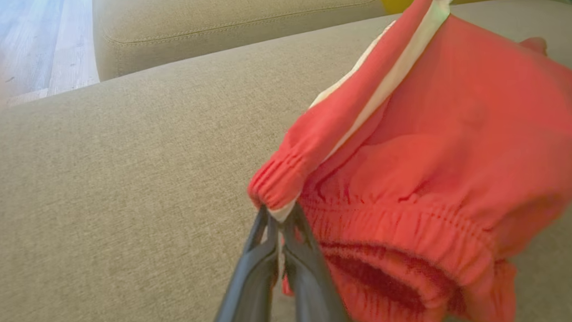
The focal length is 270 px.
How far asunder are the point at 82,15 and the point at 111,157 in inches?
59.89

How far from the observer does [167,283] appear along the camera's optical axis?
0.12 m

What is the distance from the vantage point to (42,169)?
0.17m

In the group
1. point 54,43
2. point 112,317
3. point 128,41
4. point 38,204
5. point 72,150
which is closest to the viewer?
point 112,317

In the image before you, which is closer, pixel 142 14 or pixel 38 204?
pixel 38 204

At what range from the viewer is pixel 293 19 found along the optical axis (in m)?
0.52

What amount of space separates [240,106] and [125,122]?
0.09m

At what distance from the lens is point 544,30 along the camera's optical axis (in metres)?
0.36

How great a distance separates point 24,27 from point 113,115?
5.024ft

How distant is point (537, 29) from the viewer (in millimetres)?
364

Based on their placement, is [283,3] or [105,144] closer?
[105,144]

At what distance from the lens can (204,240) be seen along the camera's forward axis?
5.47 inches

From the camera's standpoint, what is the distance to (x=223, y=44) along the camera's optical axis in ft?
1.54

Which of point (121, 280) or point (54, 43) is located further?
point (54, 43)

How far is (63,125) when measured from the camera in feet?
0.67

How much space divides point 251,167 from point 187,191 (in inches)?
1.60

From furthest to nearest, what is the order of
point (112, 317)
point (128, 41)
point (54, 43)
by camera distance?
1. point (54, 43)
2. point (128, 41)
3. point (112, 317)

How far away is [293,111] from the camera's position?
0.21 m

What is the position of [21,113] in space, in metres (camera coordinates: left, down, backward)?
(0.225, -0.041, -0.217)

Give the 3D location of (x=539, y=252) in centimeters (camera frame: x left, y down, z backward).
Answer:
(-13.2, 4.8, -13.9)

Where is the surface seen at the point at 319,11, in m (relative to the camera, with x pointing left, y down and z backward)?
(-0.065, -0.294, -0.537)

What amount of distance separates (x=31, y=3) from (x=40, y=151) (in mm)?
1860

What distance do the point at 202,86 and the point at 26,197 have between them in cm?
14.6
